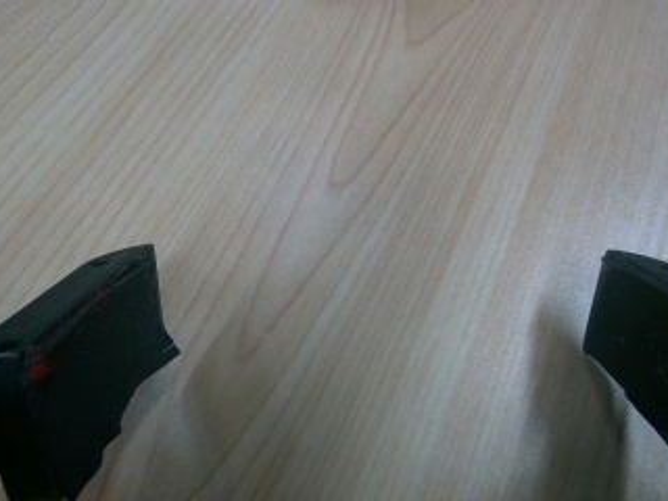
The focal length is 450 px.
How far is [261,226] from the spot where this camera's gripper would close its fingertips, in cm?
3.2

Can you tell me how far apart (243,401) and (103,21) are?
0.148 metres

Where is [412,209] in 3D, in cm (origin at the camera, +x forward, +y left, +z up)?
(11.6, -2.0, 1.0)

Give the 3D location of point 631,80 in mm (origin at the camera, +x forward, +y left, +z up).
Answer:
(128, -84, 48)

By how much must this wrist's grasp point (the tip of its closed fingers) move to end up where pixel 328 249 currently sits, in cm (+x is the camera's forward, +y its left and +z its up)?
(0.0, 1.1, 0.7)

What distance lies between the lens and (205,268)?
11.4 cm

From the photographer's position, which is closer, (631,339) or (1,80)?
(631,339)

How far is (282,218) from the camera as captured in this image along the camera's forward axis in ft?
0.387

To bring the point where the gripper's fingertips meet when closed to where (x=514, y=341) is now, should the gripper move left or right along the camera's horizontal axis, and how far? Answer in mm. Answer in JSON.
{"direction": "right", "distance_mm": 30}

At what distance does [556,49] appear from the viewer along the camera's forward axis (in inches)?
5.35

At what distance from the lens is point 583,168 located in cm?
11.7

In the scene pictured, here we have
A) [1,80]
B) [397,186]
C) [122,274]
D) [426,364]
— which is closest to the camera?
[122,274]

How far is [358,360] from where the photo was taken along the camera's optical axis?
0.100 metres

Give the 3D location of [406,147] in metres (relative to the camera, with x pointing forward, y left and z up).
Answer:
(0.125, -0.020, 0.028)

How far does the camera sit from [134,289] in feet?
0.254

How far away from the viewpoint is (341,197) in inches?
4.70

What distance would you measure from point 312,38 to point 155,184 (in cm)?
7.0

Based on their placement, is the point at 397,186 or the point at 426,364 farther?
the point at 397,186

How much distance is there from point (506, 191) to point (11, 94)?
161mm

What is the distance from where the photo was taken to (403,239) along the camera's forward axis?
0.112 metres

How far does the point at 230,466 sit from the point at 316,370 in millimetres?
26

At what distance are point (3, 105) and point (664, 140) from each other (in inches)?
7.89

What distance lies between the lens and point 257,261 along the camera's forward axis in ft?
0.371

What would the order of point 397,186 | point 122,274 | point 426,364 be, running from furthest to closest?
point 397,186, point 426,364, point 122,274

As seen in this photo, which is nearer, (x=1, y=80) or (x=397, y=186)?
(x=397, y=186)

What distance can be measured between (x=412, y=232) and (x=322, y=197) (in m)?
0.026

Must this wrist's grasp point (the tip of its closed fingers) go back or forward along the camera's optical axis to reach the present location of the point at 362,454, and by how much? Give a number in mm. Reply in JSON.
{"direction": "back", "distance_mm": 21}
